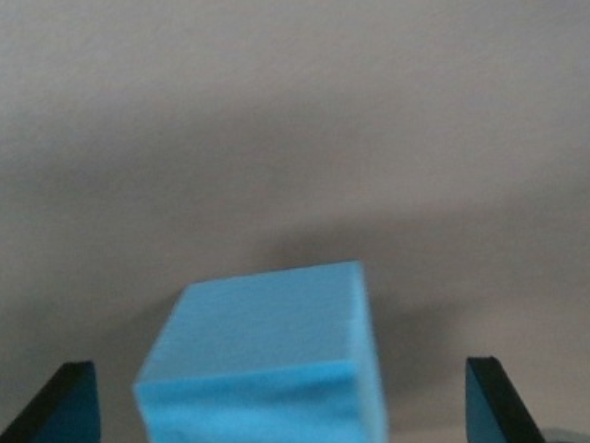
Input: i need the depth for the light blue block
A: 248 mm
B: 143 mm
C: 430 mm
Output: B: 143 mm
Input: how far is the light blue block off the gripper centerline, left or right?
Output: 5 mm left
